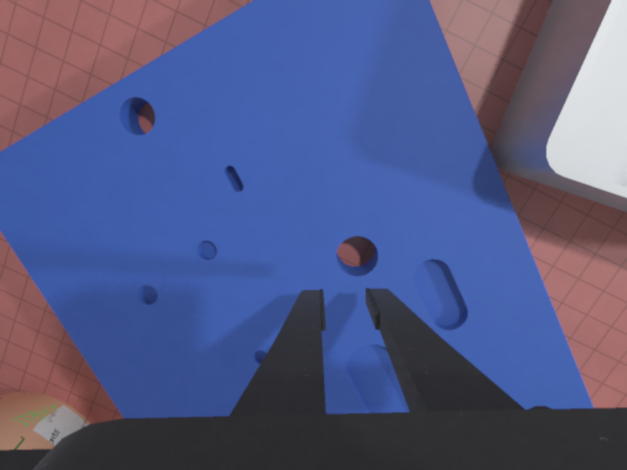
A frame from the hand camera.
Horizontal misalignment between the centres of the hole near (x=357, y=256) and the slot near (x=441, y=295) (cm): 3.8
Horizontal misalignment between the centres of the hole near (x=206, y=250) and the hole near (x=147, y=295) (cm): 3.4
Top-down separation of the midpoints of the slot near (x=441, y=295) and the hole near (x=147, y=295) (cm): 12.4
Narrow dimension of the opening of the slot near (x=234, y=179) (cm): 0.5
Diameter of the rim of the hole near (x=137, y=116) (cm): 1.4
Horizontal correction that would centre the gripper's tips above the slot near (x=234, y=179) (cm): 5.9
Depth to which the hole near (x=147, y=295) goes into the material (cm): 0.3
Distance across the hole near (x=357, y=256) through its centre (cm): 1.7
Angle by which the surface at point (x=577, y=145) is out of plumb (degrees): 90
